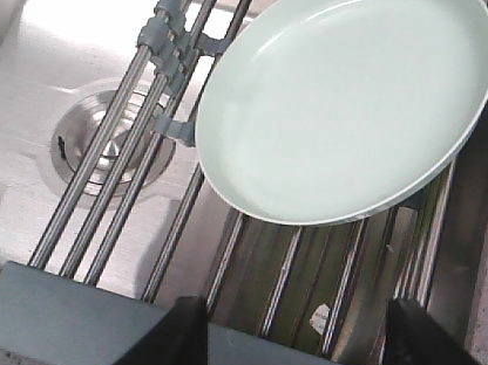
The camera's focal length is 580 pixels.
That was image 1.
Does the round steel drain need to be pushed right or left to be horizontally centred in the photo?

right

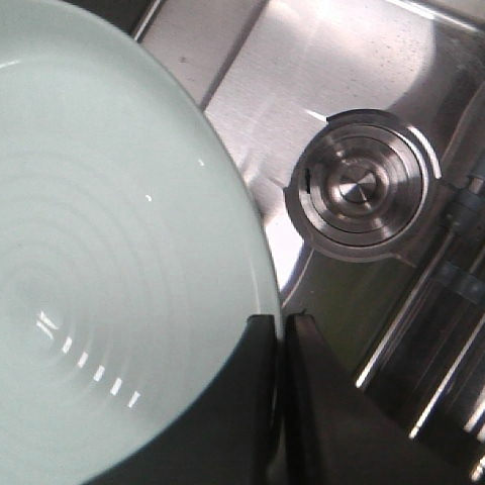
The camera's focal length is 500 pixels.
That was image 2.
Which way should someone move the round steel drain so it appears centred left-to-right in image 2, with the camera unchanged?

left

